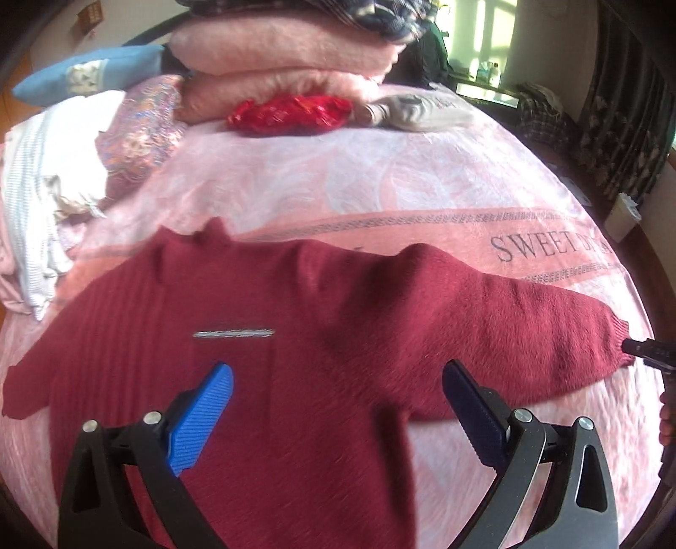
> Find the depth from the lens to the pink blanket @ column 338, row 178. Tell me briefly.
Close to 359 mm.
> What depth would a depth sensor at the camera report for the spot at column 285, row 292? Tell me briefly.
Estimated at 240 mm.
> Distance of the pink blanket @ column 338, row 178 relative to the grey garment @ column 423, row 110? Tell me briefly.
Straight line: 280 mm.
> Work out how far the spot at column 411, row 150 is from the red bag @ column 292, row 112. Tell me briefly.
Estimated: 264 mm.
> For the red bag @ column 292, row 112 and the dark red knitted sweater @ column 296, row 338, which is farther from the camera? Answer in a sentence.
The more distant is the red bag.
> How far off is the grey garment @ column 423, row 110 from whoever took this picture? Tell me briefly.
Roughly 427 mm from the viewpoint.
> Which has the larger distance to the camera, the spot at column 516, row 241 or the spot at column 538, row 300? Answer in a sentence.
The spot at column 516, row 241, it's more distant.
